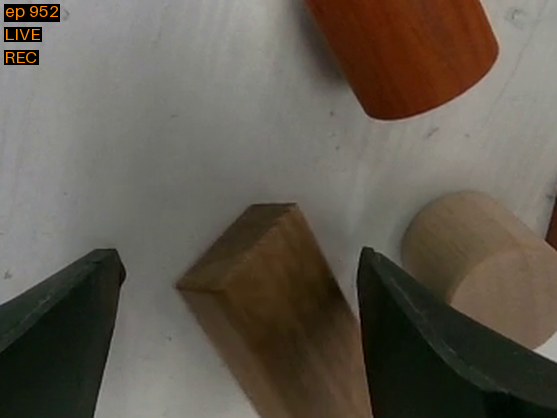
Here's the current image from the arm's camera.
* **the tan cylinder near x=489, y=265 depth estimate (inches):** 5.2
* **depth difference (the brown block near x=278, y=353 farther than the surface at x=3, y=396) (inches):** 1.9
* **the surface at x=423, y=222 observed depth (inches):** 6.0
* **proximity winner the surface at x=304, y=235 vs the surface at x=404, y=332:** surface at x=404, y=332
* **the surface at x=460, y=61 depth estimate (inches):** 4.5
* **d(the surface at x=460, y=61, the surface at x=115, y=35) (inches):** 2.7
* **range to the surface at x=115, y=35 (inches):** 5.1
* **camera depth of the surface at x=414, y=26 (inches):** 4.3
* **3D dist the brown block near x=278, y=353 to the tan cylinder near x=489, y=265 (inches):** 1.9
